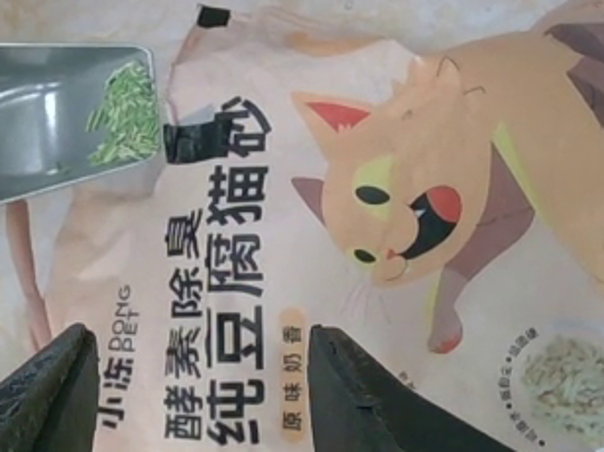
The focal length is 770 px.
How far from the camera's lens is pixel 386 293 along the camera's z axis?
317 millimetres

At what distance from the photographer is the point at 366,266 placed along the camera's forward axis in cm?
31.7

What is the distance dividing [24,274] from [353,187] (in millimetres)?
177

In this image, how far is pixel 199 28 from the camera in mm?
383

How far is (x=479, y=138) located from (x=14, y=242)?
9.28 inches

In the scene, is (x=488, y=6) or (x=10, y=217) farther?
(x=488, y=6)

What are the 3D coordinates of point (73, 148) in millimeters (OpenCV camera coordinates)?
(-113, -38, 372)

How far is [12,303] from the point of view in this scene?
1.678 feet

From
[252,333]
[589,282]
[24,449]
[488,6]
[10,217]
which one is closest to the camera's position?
[24,449]

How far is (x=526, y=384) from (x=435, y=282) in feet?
0.170

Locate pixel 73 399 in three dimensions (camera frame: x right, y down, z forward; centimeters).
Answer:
(-3.5, 2.6, 11.4)

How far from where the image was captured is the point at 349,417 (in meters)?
0.105

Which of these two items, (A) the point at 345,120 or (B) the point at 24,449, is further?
(A) the point at 345,120

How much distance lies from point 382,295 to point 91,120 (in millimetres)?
166

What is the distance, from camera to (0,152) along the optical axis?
38.5 cm

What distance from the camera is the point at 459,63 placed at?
321 mm

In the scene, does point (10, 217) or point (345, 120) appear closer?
point (345, 120)

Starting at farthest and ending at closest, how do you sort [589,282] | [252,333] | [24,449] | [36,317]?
[36,317] → [252,333] → [589,282] → [24,449]

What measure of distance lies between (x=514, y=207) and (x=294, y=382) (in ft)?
0.373

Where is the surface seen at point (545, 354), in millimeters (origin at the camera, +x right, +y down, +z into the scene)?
(93, 49, 305)

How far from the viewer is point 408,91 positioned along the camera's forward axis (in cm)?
32.1

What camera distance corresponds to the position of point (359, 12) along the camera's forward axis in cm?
45.9

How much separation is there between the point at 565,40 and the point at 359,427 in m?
0.283
